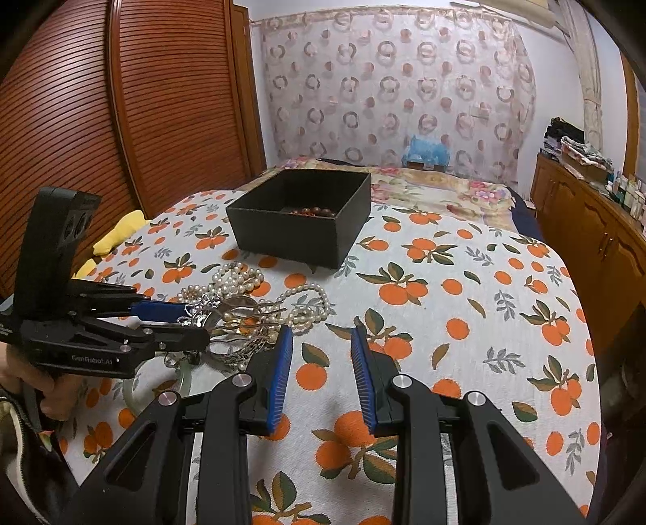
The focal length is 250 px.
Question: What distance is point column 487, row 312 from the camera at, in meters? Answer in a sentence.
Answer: The distance from the camera to point column 487, row 312 is 0.182 meters.

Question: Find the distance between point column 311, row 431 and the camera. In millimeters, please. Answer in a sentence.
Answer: From the viewpoint of this photo, point column 311, row 431 is 131 millimeters away.

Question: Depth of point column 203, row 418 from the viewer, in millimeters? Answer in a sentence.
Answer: The distance between the lens and point column 203, row 418 is 64 millimeters.

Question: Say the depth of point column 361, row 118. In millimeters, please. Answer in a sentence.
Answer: In this image, the depth of point column 361, row 118 is roughly 1770 millimeters.

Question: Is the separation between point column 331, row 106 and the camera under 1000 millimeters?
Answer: no

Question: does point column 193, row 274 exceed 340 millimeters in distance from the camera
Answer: no

